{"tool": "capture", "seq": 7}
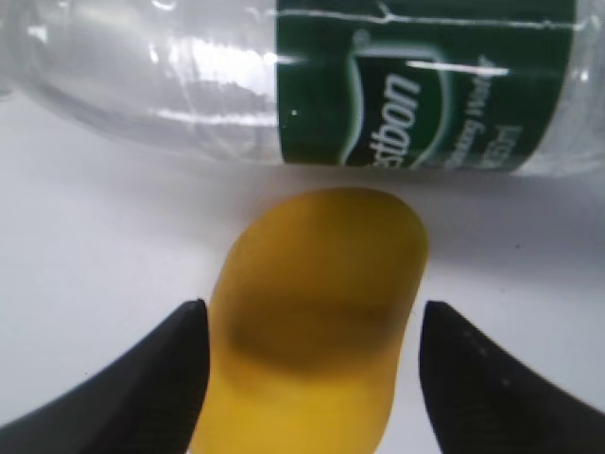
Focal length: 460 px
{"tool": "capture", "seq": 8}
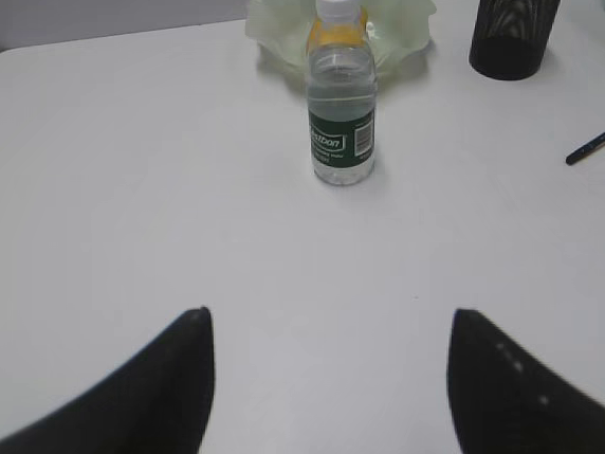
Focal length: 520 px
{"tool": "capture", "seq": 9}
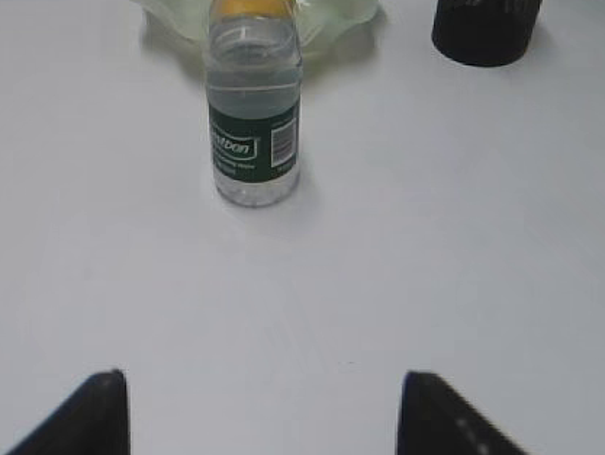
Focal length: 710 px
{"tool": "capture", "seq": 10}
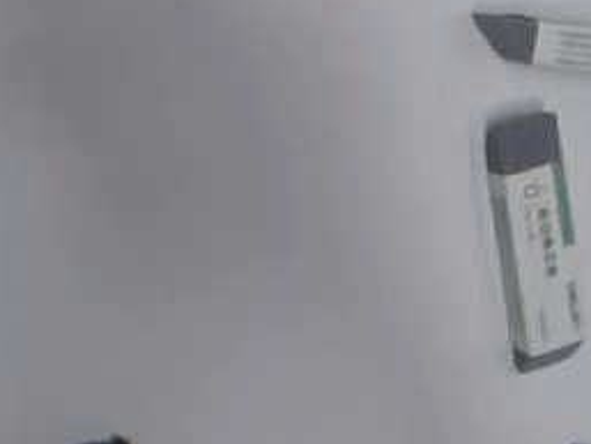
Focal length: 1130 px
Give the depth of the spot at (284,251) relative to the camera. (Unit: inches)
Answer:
9.8
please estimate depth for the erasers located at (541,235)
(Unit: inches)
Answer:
10.3
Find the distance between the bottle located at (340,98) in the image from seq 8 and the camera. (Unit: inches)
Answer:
15.9
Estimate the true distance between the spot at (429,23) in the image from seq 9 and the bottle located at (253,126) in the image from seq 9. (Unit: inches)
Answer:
10.9
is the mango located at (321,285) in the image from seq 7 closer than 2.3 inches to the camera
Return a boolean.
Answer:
False
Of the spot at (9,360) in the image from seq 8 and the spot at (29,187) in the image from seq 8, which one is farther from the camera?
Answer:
spot at (29,187) in the image from seq 8
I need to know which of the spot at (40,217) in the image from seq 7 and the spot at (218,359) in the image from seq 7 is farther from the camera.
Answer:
spot at (40,217) in the image from seq 7
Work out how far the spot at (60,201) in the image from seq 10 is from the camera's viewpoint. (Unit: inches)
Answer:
9.1
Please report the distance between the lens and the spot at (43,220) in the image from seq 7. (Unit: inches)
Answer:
6.8
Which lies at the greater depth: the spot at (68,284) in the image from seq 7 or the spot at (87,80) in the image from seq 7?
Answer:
spot at (68,284) in the image from seq 7
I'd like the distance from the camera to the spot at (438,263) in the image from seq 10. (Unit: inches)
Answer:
10.3
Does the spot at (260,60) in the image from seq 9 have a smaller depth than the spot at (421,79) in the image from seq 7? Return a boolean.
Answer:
False
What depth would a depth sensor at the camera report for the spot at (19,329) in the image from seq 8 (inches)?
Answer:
16.0
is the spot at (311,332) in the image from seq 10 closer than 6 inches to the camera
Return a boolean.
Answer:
False
